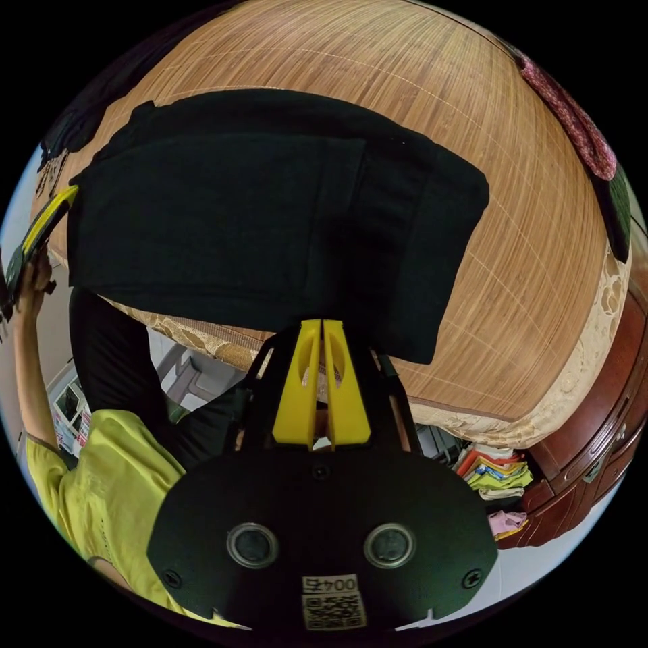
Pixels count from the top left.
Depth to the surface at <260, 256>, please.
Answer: Around 17.7 cm
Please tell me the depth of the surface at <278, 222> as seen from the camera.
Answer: Around 16.1 cm
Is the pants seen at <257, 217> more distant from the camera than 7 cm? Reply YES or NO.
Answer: YES
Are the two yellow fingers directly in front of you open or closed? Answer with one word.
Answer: Closed
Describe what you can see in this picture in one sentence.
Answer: A fisheye view shows a gripper with yellow fingers in front of a dark garment laid on a bed, with a person in a yellow-green shirt at the left and a reddish-brown cabinet at the right.
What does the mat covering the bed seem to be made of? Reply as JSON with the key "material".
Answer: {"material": "bamboo"}
